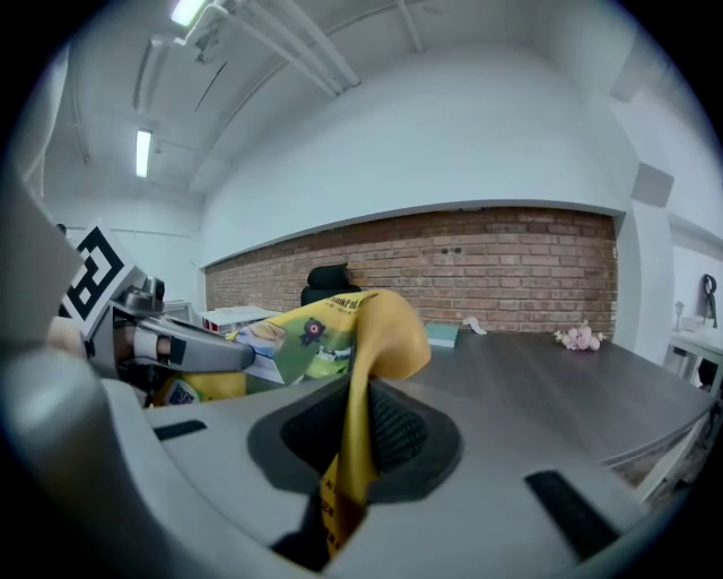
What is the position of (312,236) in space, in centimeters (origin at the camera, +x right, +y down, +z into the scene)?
(-41.1, -43.9, 132.9)

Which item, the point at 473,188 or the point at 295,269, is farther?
the point at 295,269

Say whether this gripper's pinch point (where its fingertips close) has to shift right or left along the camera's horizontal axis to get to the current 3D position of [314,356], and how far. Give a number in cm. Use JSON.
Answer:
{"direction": "left", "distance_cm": 4.2}

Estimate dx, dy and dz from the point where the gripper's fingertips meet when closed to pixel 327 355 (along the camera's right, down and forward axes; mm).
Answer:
(-29, 14, 60)

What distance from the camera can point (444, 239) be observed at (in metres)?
0.89

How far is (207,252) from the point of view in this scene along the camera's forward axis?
238.9cm

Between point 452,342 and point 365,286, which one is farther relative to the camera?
point 365,286

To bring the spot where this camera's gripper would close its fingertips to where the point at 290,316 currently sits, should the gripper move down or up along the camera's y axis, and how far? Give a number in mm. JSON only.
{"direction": "up", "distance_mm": 25}

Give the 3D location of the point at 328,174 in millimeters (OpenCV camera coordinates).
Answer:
(-249, -836, 1082)

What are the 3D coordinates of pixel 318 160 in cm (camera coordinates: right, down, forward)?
(-35.1, -102.6, 112.8)

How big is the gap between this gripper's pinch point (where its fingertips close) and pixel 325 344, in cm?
7.2

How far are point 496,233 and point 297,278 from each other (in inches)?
57.37

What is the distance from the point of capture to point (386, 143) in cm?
87.2

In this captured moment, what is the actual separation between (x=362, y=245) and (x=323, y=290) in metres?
0.40

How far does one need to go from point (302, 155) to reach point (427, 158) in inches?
42.53

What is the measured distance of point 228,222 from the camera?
1.90 metres

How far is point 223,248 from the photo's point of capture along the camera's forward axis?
6.502ft

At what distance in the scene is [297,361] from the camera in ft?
0.53

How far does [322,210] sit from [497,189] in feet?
3.45

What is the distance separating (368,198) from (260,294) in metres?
1.51

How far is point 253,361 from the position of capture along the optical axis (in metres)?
0.15

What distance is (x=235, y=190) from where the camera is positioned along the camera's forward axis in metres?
1.84

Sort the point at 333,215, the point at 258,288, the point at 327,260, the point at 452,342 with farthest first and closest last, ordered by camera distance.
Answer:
the point at 258,288 → the point at 327,260 → the point at 333,215 → the point at 452,342

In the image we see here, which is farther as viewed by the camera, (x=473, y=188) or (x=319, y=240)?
(x=319, y=240)

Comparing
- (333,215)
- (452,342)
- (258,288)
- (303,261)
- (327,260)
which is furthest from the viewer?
(258,288)

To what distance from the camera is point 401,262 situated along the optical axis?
101.0cm

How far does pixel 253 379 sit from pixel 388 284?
3.135 feet
